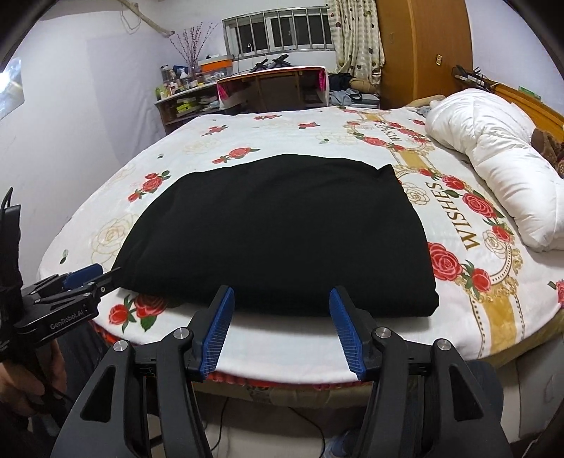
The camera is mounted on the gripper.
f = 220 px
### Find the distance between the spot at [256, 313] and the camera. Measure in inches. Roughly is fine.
11 in

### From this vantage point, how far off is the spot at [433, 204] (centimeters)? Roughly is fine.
43 cm

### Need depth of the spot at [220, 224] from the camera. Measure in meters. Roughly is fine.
0.32 m

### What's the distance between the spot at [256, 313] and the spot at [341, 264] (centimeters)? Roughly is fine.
13 cm

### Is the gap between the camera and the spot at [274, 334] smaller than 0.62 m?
yes

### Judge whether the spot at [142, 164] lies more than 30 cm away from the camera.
yes

